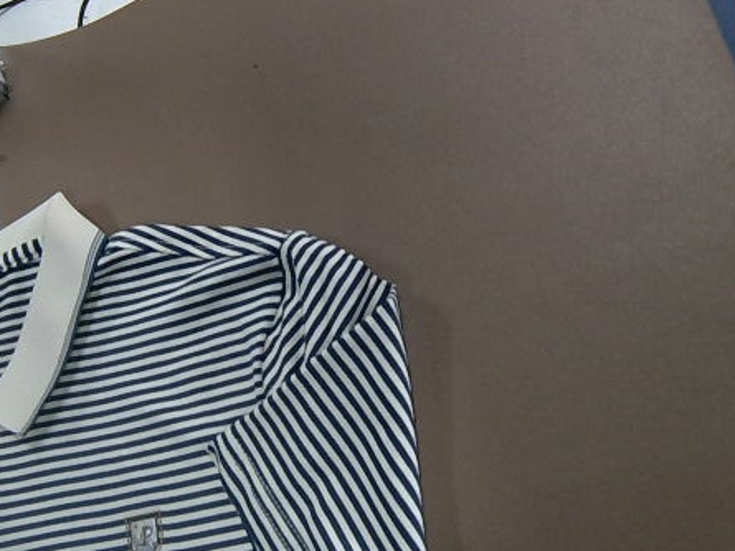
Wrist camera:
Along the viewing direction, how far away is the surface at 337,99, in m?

around 0.387 meters

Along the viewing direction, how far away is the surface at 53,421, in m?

around 0.395 meters

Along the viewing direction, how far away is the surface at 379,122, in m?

around 0.376 meters

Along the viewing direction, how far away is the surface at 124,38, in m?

around 0.446 meters

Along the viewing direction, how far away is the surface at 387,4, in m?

around 0.390 meters

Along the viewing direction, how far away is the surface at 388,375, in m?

around 0.336 meters

